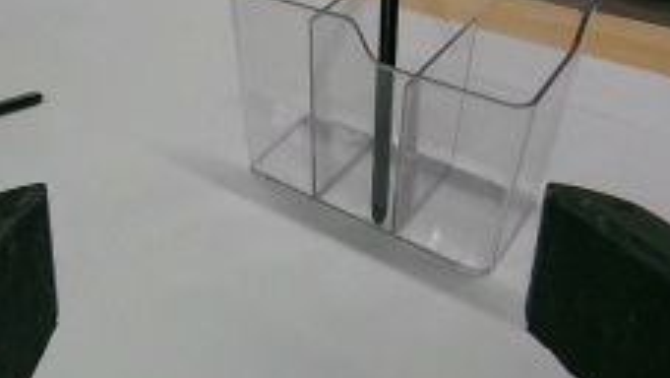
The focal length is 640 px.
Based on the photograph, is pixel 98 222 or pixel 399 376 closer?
pixel 399 376

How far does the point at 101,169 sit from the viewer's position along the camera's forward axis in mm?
323

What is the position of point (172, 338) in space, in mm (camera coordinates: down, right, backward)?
(59, -64, -247)

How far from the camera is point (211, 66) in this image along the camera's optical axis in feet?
1.301

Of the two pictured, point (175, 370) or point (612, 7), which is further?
point (612, 7)

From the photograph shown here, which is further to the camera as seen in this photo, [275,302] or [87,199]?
[87,199]

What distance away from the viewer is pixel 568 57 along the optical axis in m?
0.236

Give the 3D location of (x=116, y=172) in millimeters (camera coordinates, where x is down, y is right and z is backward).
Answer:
(-8, -113, -320)

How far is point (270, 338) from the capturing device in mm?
249

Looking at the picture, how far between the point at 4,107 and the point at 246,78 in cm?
17.4

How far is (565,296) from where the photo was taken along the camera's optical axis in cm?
10.0

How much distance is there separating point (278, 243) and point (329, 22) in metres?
0.101

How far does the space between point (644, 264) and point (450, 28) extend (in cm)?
20.5

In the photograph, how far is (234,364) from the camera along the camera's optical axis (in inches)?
9.43

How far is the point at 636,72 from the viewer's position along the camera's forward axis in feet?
1.258

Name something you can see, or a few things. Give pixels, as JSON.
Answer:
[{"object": "clear organizer", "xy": [414, 93]}]

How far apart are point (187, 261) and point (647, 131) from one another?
0.238m

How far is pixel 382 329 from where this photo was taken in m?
0.254
